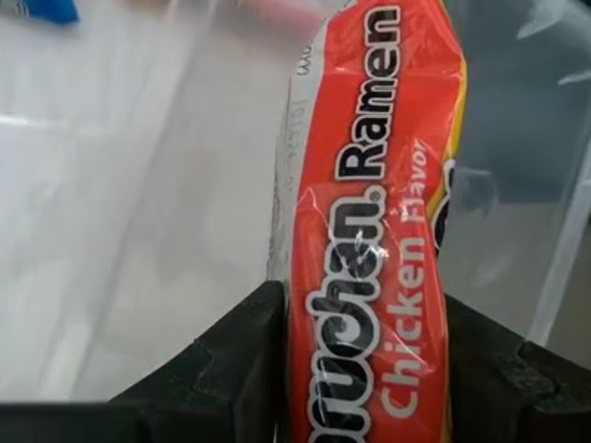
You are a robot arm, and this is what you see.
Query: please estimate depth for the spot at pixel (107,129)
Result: Roughly 27.4 centimetres
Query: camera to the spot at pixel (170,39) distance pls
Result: Roughly 27.9 centimetres
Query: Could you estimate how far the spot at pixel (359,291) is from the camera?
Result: Roughly 7.5 centimetres
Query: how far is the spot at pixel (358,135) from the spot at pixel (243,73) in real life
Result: Roughly 23.4 centimetres
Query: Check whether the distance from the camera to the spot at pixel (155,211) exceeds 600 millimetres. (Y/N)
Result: N
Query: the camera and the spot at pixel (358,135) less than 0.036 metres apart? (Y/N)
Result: N
